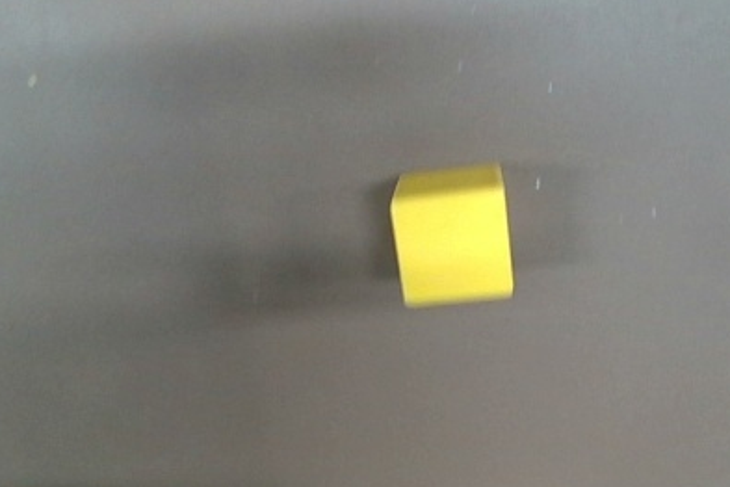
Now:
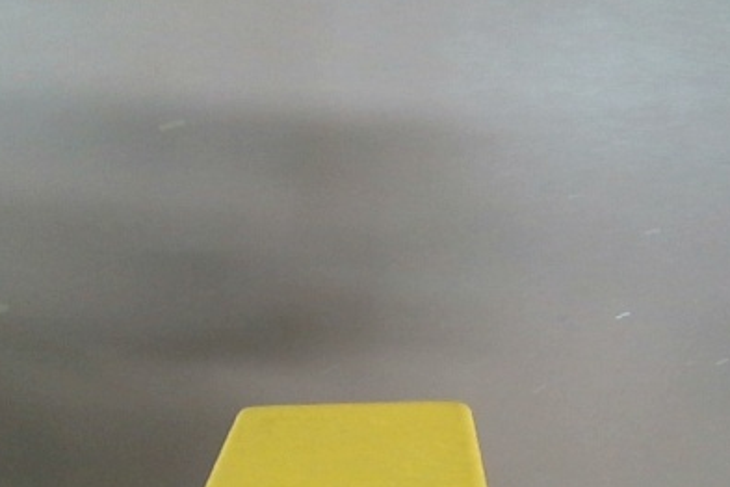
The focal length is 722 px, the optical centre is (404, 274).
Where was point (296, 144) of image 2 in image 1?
[169, 71]
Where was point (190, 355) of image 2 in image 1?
[127, 305]
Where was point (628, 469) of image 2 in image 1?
[579, 338]
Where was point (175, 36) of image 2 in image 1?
out of view
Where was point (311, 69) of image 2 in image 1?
out of view
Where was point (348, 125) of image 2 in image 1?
[215, 41]
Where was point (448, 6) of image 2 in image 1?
out of view
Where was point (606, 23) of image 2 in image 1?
out of view
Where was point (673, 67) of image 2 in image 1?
out of view
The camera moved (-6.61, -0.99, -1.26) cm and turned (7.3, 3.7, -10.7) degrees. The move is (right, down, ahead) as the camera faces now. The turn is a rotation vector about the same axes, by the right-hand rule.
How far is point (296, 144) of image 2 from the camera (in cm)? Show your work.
Match in image 1: (169, 71)
Lens distortion: small
With the camera's turn undone = (169, 71) rotated by (-7.3, -3.7, 10.7) degrees = (158, 120)
Shift in x = 158 - 296 = -138 px
Pixels from centre = 158 - 404 = -246 px
Depth = (focal length × move right - pixels from centre × move ahead) / shift = (722 × (-6.61) - (-246) × (-1.26)) / (-138) = (-4772.42 - 309.96) / (-138) = -5082.38 / (-138) = 36.8 cm
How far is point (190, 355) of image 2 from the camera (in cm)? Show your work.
Match in image 1: (127, 305)
Lens distortion: small
With the camera's turn undone = (127, 305) rotated by (-7.3, -3.7, 10.7) degrees = (60, 341)
Shift in x = 60 - 190 = -130 px
Pixels from centre = 60 - 404 = -344 px
Depth = (focal length × move right - pixels from centre × move ahead) / shift = (722 × (-6.61) - (-344) × (-1.26)) / (-130) = (-4772.42 - 433.44) / (-130) = -5205.86 / (-130) = 40.0 cm
